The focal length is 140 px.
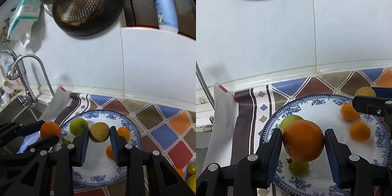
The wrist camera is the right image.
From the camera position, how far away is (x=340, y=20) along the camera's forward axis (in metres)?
0.252

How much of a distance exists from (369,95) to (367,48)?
23.5cm

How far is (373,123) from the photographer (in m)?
0.216

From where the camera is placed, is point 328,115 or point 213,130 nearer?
point 213,130

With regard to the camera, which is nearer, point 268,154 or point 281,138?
point 268,154

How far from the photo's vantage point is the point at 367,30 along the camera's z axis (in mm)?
269

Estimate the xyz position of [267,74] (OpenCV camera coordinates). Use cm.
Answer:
(-6.2, -5.4, 30.8)

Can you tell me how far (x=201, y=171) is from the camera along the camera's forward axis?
0.200 metres

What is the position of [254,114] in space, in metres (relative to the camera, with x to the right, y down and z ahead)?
(-0.085, 0.035, 0.285)

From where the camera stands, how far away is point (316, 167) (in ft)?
0.583

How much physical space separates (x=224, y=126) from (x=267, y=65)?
0.158 meters

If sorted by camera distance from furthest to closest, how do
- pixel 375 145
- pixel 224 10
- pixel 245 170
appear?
pixel 224 10
pixel 375 145
pixel 245 170

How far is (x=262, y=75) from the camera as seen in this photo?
30.7 cm

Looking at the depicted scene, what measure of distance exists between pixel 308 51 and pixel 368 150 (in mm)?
232

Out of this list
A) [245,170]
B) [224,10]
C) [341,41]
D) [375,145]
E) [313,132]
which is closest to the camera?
[245,170]

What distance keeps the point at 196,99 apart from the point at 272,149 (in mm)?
328

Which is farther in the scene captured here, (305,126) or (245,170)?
(305,126)

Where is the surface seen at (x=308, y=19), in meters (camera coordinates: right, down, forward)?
(0.027, -0.160, 0.246)

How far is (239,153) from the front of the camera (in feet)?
0.688

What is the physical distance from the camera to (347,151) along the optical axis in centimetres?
8.2

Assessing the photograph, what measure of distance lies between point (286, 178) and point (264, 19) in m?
0.276

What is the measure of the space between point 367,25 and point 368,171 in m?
0.326

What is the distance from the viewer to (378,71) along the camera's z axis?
0.306 m
